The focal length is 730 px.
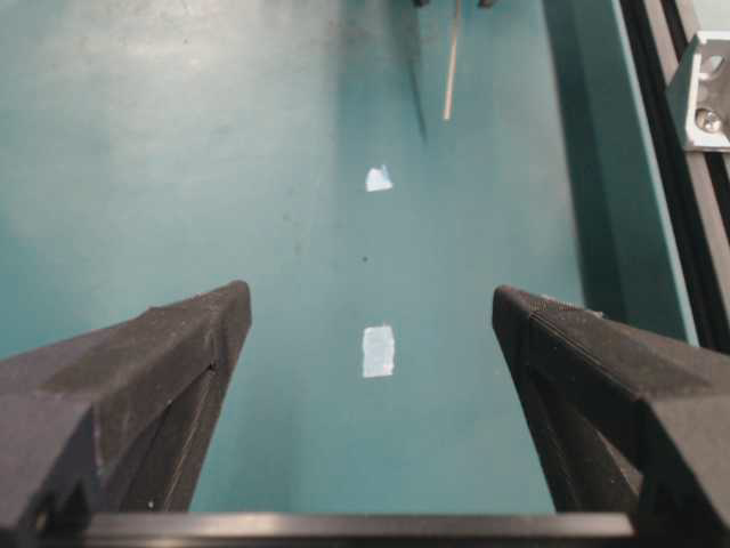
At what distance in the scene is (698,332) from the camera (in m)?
0.224

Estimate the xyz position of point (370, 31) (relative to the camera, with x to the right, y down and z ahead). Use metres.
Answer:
(0.007, -0.106, 0.322)

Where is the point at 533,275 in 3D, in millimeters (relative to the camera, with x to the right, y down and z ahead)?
(64, 2, 257)

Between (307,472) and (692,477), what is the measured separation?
0.146 m

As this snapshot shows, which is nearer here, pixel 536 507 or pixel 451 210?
pixel 536 507

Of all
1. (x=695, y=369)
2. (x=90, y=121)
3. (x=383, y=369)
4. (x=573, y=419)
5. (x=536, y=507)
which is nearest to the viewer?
(x=695, y=369)

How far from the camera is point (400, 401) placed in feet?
0.760

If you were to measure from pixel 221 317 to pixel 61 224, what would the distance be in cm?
15.0

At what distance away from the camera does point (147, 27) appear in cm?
32.0

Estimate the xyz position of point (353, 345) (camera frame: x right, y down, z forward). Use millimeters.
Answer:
(0, 25, 242)

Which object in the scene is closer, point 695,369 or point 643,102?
point 695,369

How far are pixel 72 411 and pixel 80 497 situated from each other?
0.40 inches

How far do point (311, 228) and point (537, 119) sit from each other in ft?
0.349

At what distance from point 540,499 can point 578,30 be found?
0.213 meters

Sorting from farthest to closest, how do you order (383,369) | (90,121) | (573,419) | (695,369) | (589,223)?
(90,121) > (589,223) > (383,369) > (573,419) > (695,369)

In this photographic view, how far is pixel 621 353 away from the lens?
0.368 ft

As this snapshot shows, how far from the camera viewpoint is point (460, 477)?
0.718 feet

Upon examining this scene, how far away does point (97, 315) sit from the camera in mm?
245

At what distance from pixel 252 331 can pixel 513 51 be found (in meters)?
0.172

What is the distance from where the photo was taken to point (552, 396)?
140mm

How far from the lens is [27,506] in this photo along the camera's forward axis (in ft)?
0.278

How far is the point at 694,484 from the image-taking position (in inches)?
3.51

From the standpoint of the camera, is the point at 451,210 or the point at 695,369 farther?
the point at 451,210
